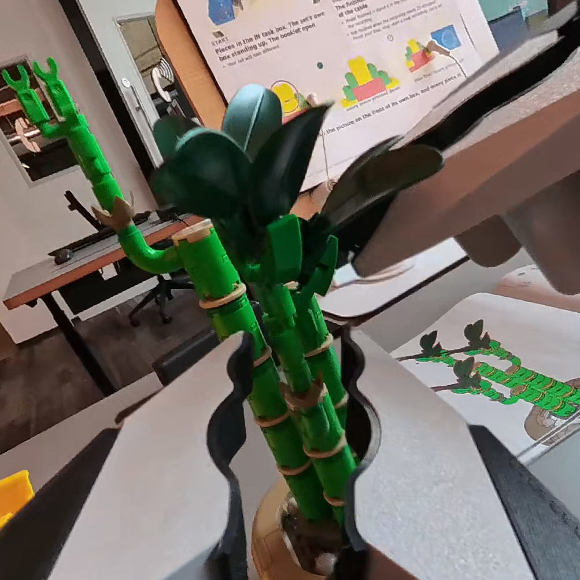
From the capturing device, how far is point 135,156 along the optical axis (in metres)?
4.410

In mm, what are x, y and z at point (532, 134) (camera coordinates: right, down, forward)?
(55, -33, 114)

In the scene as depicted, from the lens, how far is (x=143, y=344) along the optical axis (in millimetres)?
3102

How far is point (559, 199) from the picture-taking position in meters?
0.130

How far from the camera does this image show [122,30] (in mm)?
4196

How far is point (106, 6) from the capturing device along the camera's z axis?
13.477ft

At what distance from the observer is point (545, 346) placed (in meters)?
0.337

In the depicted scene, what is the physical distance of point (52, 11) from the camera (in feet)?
13.398

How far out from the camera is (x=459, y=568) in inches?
2.37

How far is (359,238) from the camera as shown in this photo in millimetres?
133

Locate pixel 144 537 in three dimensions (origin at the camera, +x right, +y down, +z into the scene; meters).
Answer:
(-0.023, 0.039, 0.067)

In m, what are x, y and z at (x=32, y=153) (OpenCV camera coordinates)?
(-2.085, -1.028, 4.114)

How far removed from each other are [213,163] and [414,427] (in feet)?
0.202
